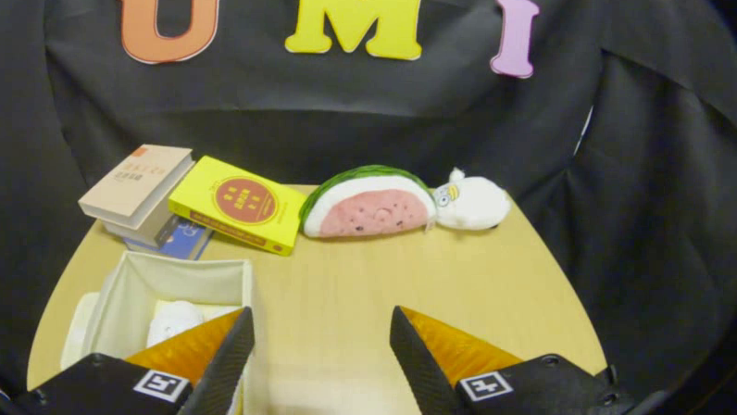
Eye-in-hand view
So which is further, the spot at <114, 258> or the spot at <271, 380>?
spot at <114, 258>

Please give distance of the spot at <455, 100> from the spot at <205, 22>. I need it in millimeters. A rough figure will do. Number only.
700

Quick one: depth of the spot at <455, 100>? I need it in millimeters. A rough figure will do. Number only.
756

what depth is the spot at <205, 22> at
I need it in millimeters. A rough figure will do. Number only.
497

